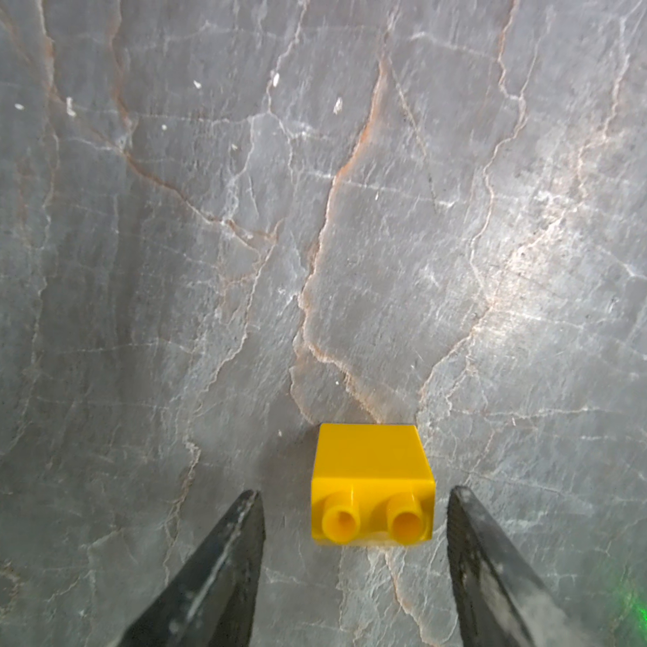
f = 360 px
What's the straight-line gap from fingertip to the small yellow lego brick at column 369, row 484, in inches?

0.5 inches

